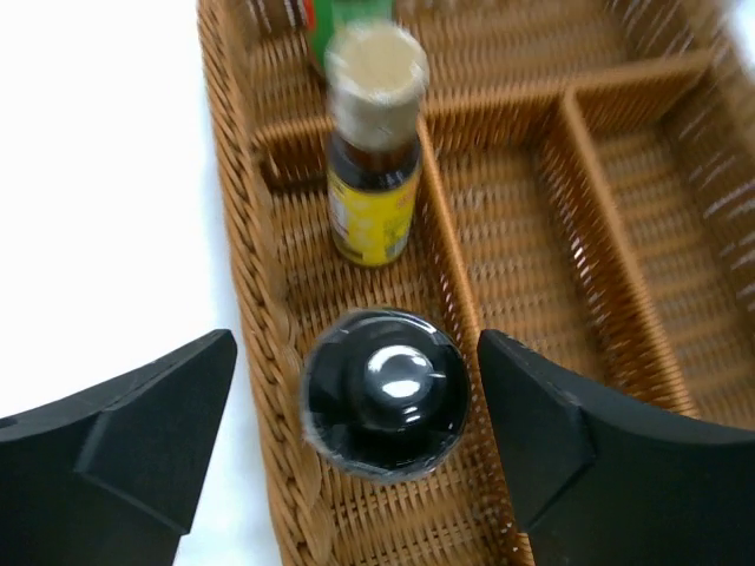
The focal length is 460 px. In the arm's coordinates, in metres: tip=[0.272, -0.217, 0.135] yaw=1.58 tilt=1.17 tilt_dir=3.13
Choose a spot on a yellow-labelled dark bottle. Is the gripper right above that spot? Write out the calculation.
Yellow-labelled dark bottle: at (375, 153)
Where the gripper would land: (354, 342)
Offset right in the picture ≈ 0.008 m
Offset up in the picture ≈ 0.065 m
Picture right, in the arm's axes = (cos(yaw), sin(yaw)) = (cos(1.58), sin(1.58)) = (-0.009, 1.000)
Picture up, in the arm's axes = (-sin(yaw), cos(yaw)) = (-1.000, -0.009)
Move = offset right × picture right + offset up × picture up = 0.008 × (-0.009, 1.000) + 0.065 × (-1.000, -0.009) = (-0.065, 0.007) m
New position = tip + move = (0.272, -0.217) + (-0.065, 0.007) = (0.207, -0.210) m
Distance to move = √((-0.065)² + 0.007²) = 0.065 m
Lined up (within 0.02 m)? 0.065 ≥ 0.02, so no
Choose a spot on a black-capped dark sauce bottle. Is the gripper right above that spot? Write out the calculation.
Black-capped dark sauce bottle: at (386, 393)
Where the gripper would land: (354, 342)
Offset right in the picture ≈ 0.010 m
Offset up in the picture ≈ -0.017 m
Picture right, in the arm's axes = (cos(yaw), sin(yaw)) = (cos(1.58), sin(1.58)) = (-0.009, 1.000)
Picture up, in the arm's axes = (-sin(yaw), cos(yaw)) = (-1.000, -0.009)
Move = offset right × picture right + offset up × picture up = 0.010 × (-0.009, 1.000) + (-0.017) × (-1.000, -0.009) = (0.017, 0.010) m
New position = tip + move = (0.272, -0.217) + (0.017, 0.010) = (0.289, -0.207) m
Distance to move = √(0.017² + 0.010²) = 0.01972 m
Lined up (within 0.02 m)? 0.01972 < 0.02, so yes
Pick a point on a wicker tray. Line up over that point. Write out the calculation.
Wicker tray: at (254, 295)
Where the gripper would land: (354, 342)
Offset right in the picture ≈ -0.047 m
Offset up in the picture ≈ 0.033 m
Picture right, in the arm's axes = (cos(yaw), sin(yaw)) = (cos(1.58), sin(1.58)) = (-0.009, 1.000)
Picture up, in the arm's axes = (-sin(yaw), cos(yaw)) = (-1.000, -0.009)
Move = offset right × picture right + offset up × picture up = -0.047 × (-0.009, 1.000) + 0.033 × (-1.000, -0.009) = (-0.033, -0.047) m
New position = tip + move = (0.272, -0.217) + (-0.033, -0.047) = (0.239, -0.264) m
Distance to move = √((-0.033)² + (-0.047)²) = 0.057 m
Already lined up (within 0.02 m)? 0.057 ≥ 0.02, so no
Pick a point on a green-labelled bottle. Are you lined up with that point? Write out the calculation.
Green-labelled bottle: at (342, 18)
Where the gripper would land: (354, 342)
Offset right in the picture ≈ -0.006 m
Offset up in the picture ≈ 0.174 m
Picture right, in the arm's axes = (cos(yaw), sin(yaw)) = (cos(1.58), sin(1.58)) = (-0.009, 1.000)
Picture up, in the arm's axes = (-sin(yaw), cos(yaw)) = (-1.000, -0.009)
Move = offset right × picture right + offset up × picture up = -0.006 × (-0.009, 1.000) + 0.174 × (-1.000, -0.009) = (-0.174, -0.008) m
New position = tip + move = (0.272, -0.217) + (-0.174, -0.008) = (0.098, -0.225) m
Distance to move = √((-0.174)² + (-0.008)²) = 0.174 m
Lined up (within 0.02 m)? 0.174 ≥ 0.02, so no
